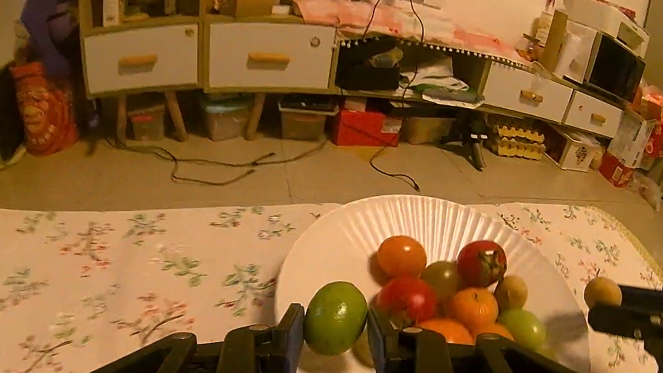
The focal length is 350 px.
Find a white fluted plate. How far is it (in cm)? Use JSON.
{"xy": [422, 219], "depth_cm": 27.7}
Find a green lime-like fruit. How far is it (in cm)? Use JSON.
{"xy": [335, 318], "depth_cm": 14.2}
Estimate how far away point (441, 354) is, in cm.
8.7
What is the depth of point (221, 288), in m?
0.237
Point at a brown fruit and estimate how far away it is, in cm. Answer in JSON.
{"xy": [603, 292], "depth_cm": 17.0}
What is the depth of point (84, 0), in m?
0.661
